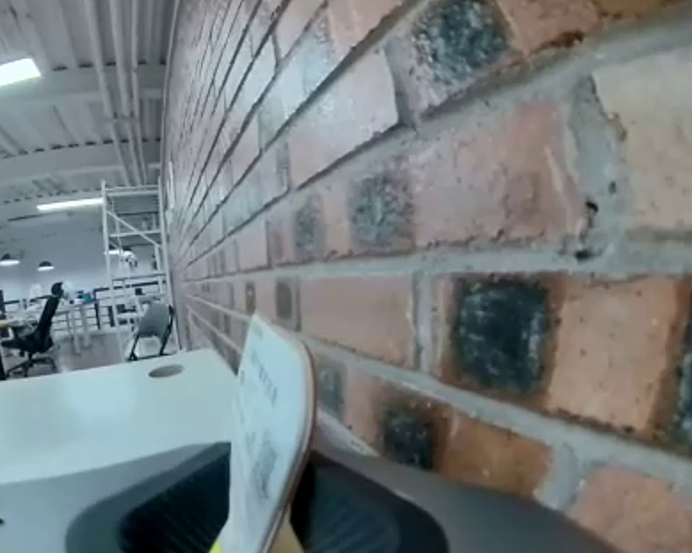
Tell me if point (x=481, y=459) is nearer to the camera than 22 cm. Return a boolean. True
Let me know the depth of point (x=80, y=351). About 259.7 cm.
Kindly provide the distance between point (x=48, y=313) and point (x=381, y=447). ~381.1 cm
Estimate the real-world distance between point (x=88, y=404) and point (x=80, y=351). I get 433.1 cm.
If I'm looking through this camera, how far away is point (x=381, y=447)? Depth: 15.5 cm.
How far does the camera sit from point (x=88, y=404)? Point (x=88, y=404) sits about 21.2 cm away.
